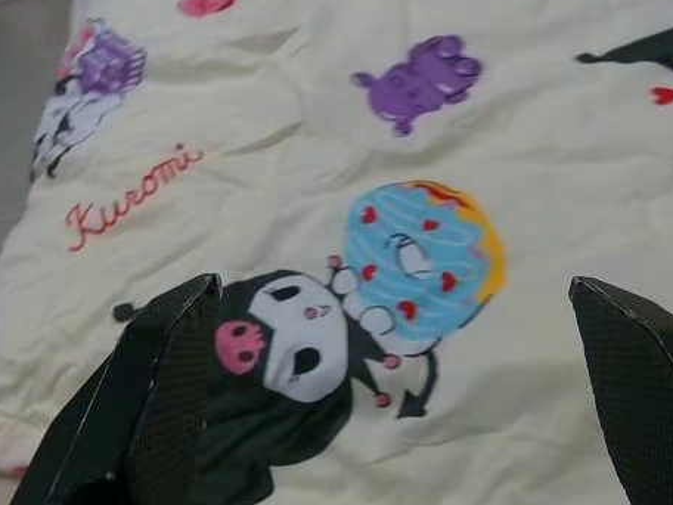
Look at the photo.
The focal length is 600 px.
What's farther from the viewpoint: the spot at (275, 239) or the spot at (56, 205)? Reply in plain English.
The farther one is the spot at (56, 205).
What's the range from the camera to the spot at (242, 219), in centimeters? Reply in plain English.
49.1 centimeters from the camera.
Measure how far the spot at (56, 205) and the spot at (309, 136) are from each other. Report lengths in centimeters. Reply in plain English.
It comes to 24.8 centimeters.
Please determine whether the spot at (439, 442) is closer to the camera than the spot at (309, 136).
yes
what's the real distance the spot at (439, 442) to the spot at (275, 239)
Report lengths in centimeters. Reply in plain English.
Roughly 19.3 centimeters in a straight line.
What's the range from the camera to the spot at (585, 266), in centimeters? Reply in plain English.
I'd say 38.5 centimeters.
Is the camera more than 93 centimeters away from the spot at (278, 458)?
no
